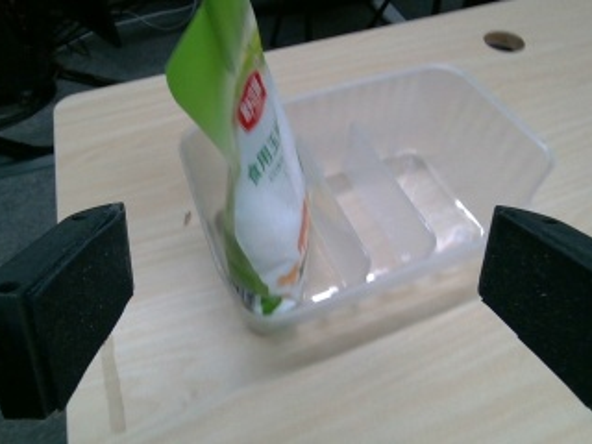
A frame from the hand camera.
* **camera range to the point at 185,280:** 12.4 in
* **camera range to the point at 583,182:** 15.1 in
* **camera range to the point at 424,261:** 11.0 in
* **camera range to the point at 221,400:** 10.4 in
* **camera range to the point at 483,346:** 11.5 in
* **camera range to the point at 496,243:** 3.7 in
